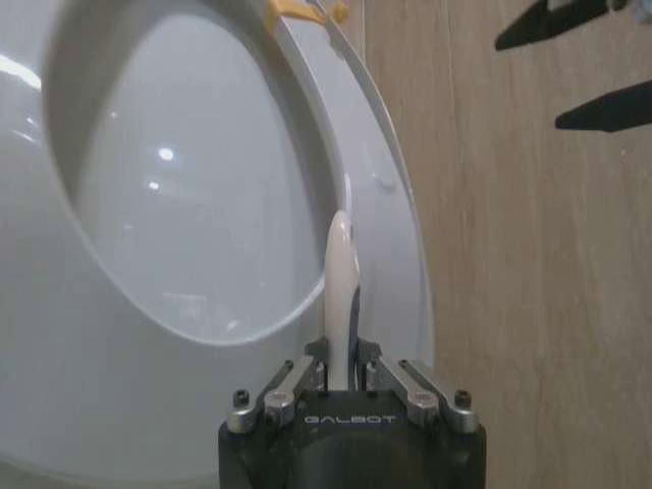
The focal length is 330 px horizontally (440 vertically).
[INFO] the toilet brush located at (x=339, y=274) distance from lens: 18.8 centimeters
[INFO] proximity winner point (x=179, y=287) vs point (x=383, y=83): point (x=179, y=287)
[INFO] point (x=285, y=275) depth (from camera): 30.6 centimeters
